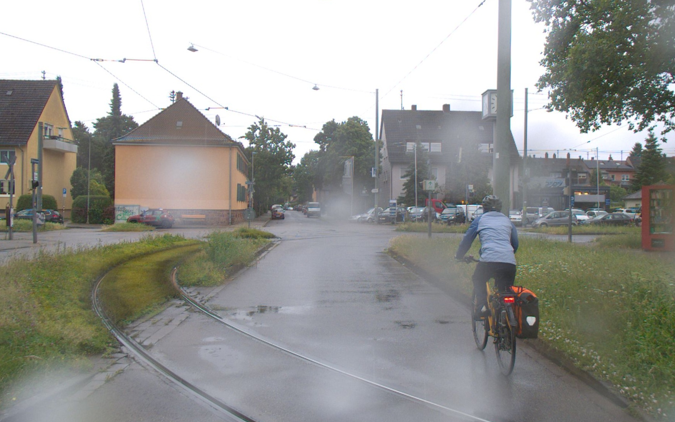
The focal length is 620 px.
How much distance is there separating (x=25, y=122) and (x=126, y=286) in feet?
177

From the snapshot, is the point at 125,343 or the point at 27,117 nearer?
the point at 125,343

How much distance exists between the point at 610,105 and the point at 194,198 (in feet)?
122

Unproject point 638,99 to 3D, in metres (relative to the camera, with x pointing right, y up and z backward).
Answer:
(12.16, 4.28, -25.05)

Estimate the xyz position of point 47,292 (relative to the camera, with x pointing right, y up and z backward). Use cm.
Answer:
(-441, -119, -950)

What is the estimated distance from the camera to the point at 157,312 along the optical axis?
8959mm

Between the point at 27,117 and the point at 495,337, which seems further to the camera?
the point at 27,117

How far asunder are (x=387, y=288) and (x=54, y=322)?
6656 mm

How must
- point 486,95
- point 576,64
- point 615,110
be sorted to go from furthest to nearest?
point 615,110 → point 576,64 → point 486,95

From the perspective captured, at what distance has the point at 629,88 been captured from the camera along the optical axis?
24687mm

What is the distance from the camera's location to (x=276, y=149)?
261ft

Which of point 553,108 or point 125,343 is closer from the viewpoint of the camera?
point 125,343

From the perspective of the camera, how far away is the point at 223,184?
54.4 metres

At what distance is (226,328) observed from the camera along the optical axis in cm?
793

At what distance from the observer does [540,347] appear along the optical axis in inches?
218

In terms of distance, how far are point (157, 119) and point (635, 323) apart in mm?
53454

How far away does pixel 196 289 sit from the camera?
1193 cm

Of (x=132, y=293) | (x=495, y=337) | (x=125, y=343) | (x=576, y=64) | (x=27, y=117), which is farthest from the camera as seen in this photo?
(x=27, y=117)

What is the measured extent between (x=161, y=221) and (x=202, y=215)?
509cm

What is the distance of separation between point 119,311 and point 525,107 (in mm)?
51751

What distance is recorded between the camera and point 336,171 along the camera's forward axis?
7382 centimetres

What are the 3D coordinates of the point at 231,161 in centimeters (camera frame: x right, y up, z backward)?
(-932, 409, -5446)

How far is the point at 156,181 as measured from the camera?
53881mm
